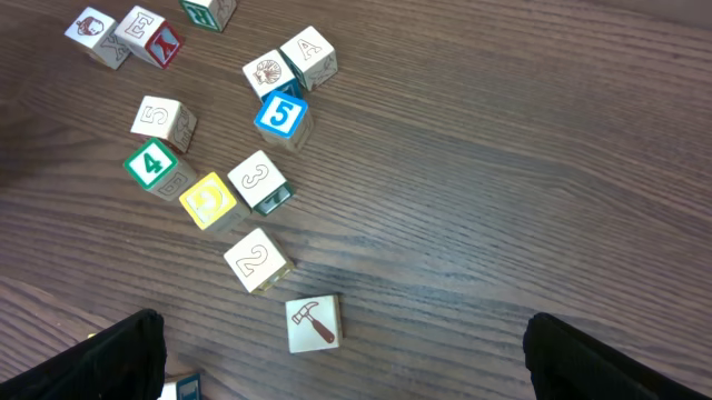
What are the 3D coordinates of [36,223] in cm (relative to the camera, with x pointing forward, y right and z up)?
(27.4, -24.3, -2.0)

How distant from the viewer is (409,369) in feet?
0.770

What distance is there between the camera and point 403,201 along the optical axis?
26.5 cm

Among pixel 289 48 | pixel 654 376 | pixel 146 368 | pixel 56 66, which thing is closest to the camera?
pixel 654 376

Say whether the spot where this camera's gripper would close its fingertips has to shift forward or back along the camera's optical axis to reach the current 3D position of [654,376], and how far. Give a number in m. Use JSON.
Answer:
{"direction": "back", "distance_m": 0.032}

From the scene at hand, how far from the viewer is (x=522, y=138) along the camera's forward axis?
0.274 meters

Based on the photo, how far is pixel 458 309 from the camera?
0.798 ft

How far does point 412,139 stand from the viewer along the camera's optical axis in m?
0.278

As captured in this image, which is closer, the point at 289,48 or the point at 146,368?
the point at 146,368

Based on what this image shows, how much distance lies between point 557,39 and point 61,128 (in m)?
0.417

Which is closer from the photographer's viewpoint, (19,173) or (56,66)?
(19,173)

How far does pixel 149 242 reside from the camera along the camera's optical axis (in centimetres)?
26.6

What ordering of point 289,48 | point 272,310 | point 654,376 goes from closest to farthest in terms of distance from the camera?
1. point 654,376
2. point 272,310
3. point 289,48

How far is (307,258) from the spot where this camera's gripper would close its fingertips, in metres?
0.166

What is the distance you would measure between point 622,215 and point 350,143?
0.202 metres

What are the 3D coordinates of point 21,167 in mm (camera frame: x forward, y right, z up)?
(287, -266, 25)

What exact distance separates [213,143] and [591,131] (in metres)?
0.292

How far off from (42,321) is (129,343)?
25.2cm

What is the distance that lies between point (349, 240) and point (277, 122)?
0.098 m

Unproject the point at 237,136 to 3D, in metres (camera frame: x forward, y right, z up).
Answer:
(0.286, -0.091, 0.049)

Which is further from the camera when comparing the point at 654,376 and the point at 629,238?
the point at 629,238

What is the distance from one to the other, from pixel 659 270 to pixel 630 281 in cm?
2.2

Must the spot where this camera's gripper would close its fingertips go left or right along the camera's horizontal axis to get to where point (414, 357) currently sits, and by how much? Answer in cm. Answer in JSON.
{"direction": "right", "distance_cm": 4.1}

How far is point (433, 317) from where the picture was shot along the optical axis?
0.243 metres

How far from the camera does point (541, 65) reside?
29.0cm

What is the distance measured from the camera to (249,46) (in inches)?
12.15

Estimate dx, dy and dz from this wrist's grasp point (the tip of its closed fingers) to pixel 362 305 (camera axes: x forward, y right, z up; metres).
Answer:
(0.152, 0.007, -0.038)
